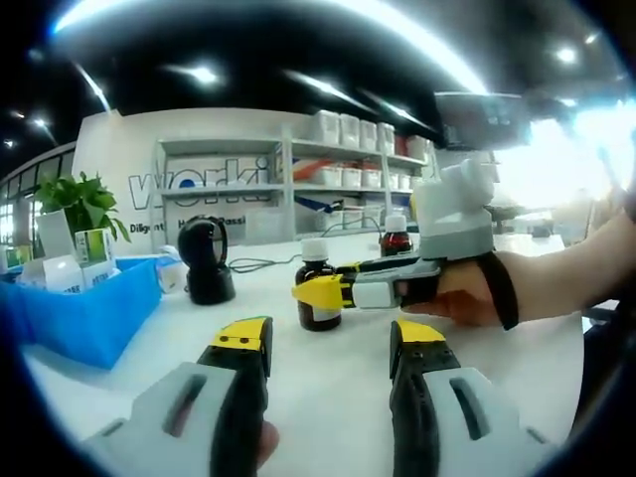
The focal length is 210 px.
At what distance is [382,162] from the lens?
2854 mm

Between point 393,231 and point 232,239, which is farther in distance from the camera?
point 232,239

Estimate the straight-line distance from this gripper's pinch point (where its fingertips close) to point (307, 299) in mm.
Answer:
61

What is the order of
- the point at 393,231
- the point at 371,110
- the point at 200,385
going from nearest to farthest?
the point at 200,385
the point at 393,231
the point at 371,110

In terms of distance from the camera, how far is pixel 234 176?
2500 mm

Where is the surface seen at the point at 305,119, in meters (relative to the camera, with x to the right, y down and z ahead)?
(-0.274, -1.779, 2.952)

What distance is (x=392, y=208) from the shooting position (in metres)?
2.935

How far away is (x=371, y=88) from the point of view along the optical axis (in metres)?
3.040

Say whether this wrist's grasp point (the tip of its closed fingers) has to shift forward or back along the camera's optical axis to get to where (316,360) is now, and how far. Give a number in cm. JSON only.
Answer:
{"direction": "forward", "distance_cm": 3.0}

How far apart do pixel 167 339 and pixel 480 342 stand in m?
0.314

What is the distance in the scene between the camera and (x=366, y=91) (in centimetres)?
297.3

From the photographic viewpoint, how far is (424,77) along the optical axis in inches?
99.00

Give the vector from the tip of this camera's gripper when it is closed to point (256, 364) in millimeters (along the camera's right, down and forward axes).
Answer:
(-24, 2, -55)

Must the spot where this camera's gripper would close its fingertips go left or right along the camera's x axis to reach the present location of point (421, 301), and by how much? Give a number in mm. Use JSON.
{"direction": "right", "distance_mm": 81}

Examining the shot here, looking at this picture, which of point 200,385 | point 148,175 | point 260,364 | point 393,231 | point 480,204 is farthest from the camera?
point 148,175

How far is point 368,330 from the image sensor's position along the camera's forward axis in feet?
0.652

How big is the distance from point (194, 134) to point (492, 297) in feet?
10.052

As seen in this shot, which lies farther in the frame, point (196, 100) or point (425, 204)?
point (196, 100)

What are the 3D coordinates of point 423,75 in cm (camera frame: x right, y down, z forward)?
(168.5, -264.3, 246.0)

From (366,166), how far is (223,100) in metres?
2.378

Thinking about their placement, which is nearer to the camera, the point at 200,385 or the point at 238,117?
the point at 200,385

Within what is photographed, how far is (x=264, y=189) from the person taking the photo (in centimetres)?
215.5

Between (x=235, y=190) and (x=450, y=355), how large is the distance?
2.400 m

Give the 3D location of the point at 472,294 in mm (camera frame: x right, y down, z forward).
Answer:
(126, 52, 138)

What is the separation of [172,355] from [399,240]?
302mm

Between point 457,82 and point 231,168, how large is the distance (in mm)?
4039

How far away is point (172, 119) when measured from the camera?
1.982m
